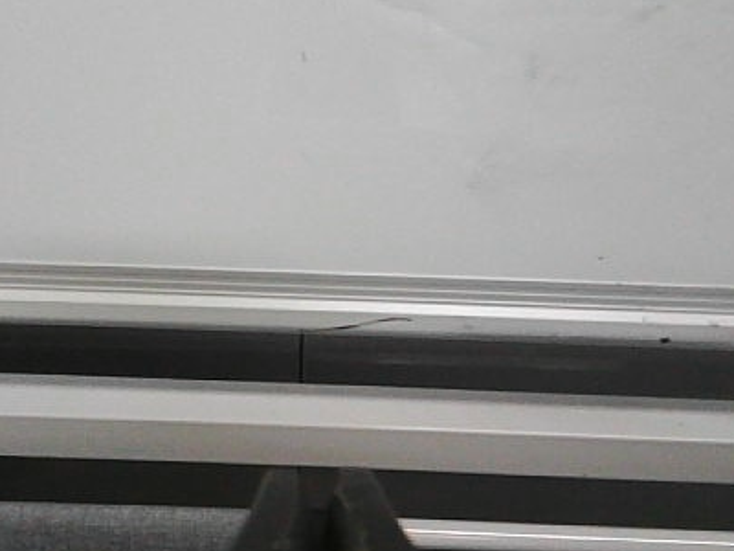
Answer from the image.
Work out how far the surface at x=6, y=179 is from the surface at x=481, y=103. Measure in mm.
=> Just about 123 mm.
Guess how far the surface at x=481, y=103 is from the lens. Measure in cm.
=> About 22.3 cm.
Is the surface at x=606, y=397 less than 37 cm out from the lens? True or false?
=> true
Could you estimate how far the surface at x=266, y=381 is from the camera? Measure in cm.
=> I'd estimate 28.1 cm.
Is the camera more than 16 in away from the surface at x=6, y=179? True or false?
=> false
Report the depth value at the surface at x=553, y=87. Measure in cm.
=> Its depth is about 22.1 cm.
